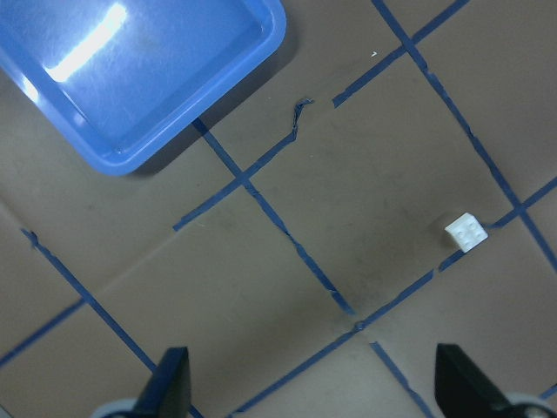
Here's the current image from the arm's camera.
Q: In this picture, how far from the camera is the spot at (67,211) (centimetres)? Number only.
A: 47.6
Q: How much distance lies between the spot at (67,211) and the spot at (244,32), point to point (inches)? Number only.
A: 11.4
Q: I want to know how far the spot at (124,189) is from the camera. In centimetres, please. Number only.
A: 47.2
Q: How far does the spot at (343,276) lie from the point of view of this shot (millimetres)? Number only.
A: 497
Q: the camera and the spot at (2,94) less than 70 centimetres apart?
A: Yep.
